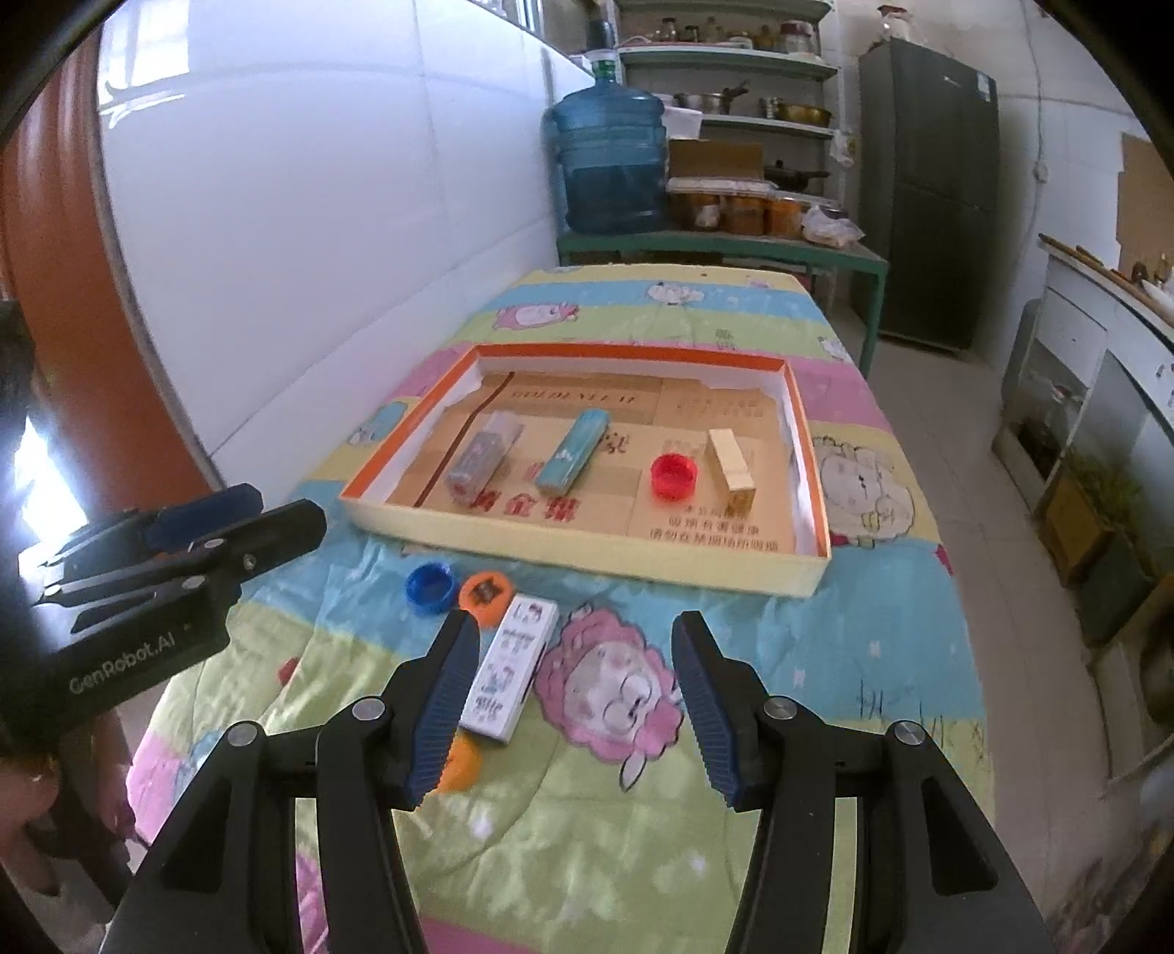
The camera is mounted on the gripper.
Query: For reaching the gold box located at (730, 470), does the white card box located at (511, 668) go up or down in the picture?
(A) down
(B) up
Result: (B) up
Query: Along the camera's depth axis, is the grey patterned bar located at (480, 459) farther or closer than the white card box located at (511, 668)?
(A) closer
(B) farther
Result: (B) farther
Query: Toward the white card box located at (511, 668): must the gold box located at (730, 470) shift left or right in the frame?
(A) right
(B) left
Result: (B) left
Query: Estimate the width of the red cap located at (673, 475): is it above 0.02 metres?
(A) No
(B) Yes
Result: (B) Yes
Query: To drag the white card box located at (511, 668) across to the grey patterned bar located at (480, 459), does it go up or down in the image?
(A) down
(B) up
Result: (B) up
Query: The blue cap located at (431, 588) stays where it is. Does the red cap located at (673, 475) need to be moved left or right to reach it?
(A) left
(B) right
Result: (A) left
